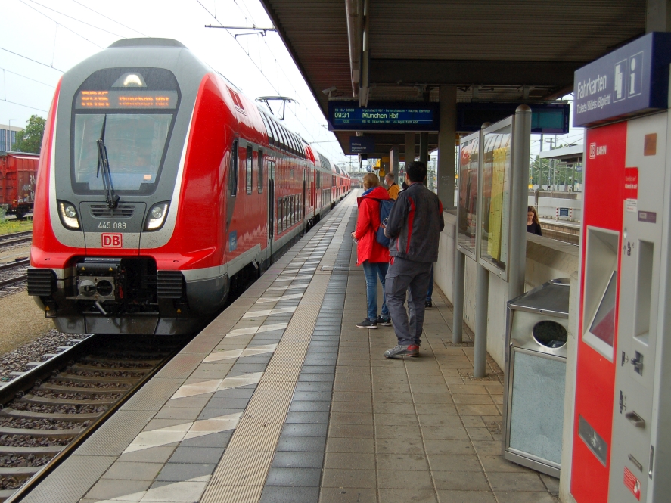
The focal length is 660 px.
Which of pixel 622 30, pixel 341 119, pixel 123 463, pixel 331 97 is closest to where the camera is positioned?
pixel 123 463

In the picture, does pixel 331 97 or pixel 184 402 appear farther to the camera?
pixel 331 97

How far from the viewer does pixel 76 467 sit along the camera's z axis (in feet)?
12.0

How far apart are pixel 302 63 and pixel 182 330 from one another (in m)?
5.54

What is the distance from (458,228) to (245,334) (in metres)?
2.44

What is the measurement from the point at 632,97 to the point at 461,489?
2104mm

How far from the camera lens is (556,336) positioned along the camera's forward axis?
3.60 m

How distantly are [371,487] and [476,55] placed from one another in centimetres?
795

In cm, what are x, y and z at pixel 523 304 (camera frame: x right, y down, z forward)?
(105, 30, 372)

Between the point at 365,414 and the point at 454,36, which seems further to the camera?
the point at 454,36

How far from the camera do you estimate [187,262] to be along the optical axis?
699 cm

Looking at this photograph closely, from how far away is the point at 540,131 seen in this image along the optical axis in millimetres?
12270

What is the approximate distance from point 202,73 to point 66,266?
2.61 m

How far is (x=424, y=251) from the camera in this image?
18.8 feet

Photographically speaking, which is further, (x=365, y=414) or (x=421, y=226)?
(x=421, y=226)

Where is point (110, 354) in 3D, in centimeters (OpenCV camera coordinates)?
(-263, 120, 765)

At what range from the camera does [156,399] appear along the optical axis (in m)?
4.80

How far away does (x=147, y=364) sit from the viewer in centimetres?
719

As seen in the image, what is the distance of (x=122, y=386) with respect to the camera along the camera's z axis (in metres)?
6.42

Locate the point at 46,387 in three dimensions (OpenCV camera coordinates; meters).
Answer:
(-2.78, 1.31, 6.30)

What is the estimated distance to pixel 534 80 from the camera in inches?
431

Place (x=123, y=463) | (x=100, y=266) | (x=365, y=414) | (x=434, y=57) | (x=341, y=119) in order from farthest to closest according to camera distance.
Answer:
(x=341, y=119) → (x=434, y=57) → (x=100, y=266) → (x=365, y=414) → (x=123, y=463)

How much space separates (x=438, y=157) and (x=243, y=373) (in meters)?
8.06
